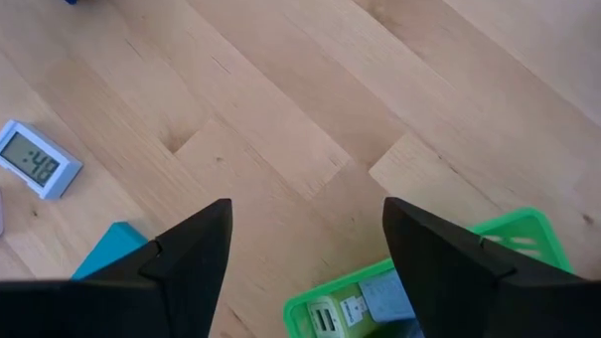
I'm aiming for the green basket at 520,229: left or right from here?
Easy: right.

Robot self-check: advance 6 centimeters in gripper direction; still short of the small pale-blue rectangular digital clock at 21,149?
yep

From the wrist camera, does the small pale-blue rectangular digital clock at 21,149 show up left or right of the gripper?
It's left for the small pale-blue rectangular digital clock at 21,149.

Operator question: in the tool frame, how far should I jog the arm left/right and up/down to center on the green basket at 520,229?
The in-plane displacement from the gripper axis to the green basket at 520,229 amounts to 4.9 inches to the right and 1.8 inches down.

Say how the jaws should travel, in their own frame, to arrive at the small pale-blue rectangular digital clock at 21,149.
In gripper coordinates, the offset from the fingertips to the small pale-blue rectangular digital clock at 21,149 is 8.4 inches to the left, 1.0 inches down and 5.4 inches forward.

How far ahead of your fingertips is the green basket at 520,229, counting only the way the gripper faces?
Around 2.4 inches to go.

